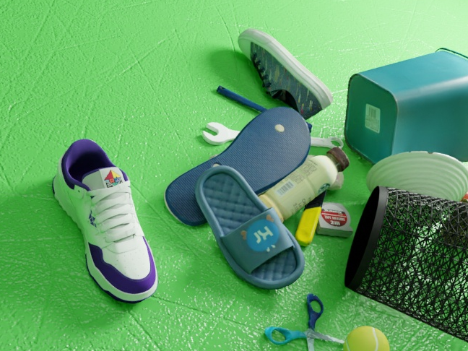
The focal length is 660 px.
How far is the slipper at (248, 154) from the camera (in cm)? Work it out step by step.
Opposite edges: (177, 219), (305, 120)
Real size across the line of sight ≈ 26.3 cm
Apparent size = √((305 - 177)² + (219 - 120)²) = 162 px
Distance from the camera = focal length × real size / apparent size = 660 × 26.3 / 162 = 107.1 cm
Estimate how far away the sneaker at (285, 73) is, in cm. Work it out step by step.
Opposite edges: (239, 34), (322, 110)
Real size across the line of sight ≈ 21.4 cm
Apparent size = √((322 - 239)² + (110 - 34)²) = 113 px
Distance from the camera = focal length × real size / apparent size = 660 × 21.4 / 113 = 125.0 cm
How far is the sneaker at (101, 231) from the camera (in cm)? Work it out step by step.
Opposite edges: (72, 142), (143, 300)
Real size across the line of sight ≈ 23.1 cm
Apparent size = √((143 - 72)² + (300 - 142)²) = 173 px
Distance from the camera = focal length × real size / apparent size = 660 × 23.1 / 173 = 88.1 cm
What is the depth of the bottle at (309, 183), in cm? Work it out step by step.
Opposite edges: (270, 208), (343, 150)
Real size across the line of sight ≈ 14.8 cm
Apparent size = √((343 - 270)² + (208 - 150)²) = 93 px
Distance from the camera = focal length × real size / apparent size = 660 × 14.8 / 93 = 105.0 cm
